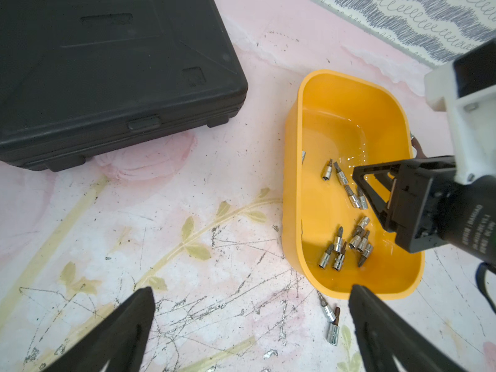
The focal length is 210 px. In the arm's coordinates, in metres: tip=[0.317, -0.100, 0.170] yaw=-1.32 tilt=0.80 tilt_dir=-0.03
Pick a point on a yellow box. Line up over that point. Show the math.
Yellow box: at (347, 123)
Where the gripper would land: (214, 269)
Gap right in the image ≈ 0.197 m
Gap up in the image ≈ 0.197 m
Image right, in the arm's axes = (cos(yaw), sin(yaw)) = (cos(-1.32), sin(-1.32)) = (0.248, -0.969)
Image up, in the arm's axes = (-sin(yaw), cos(yaw)) = (0.969, 0.248)
Move = gap right × image right + gap up × image up = 0.197 × (0.248, -0.969) + 0.197 × (0.969, 0.248) = (0.240, -0.142) m
New position = tip + move = (0.317, -0.100) + (0.240, -0.142) = (0.557, -0.242) m
Distance to move = √(0.240² + (-0.142)²) = 0.279 m
Lined up to begin with (within 0.02 m)? 0.279 ≥ 0.02, so no
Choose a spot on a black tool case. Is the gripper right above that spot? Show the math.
Black tool case: at (85, 78)
Where the gripper would land: (214, 269)
Gap right in the image ≈ -0.125 m
Gap up in the image ≈ 0.153 m
Image right, in the arm's axes = (cos(yaw), sin(yaw)) = (cos(-1.32), sin(-1.32)) = (0.248, -0.969)
Image up, in the arm's axes = (-sin(yaw), cos(yaw)) = (0.969, 0.248)
Move = gap right × image right + gap up × image up = -0.125 × (0.248, -0.969) + 0.153 × (0.969, 0.248) = (0.117, 0.159) m
New position = tip + move = (0.317, -0.100) + (0.117, 0.159) = (0.434, 0.059) m
Distance to move = √(0.117² + 0.159²) = 0.197 m
Lined up (within 0.02 m)? 0.197 ≥ 0.02, so no
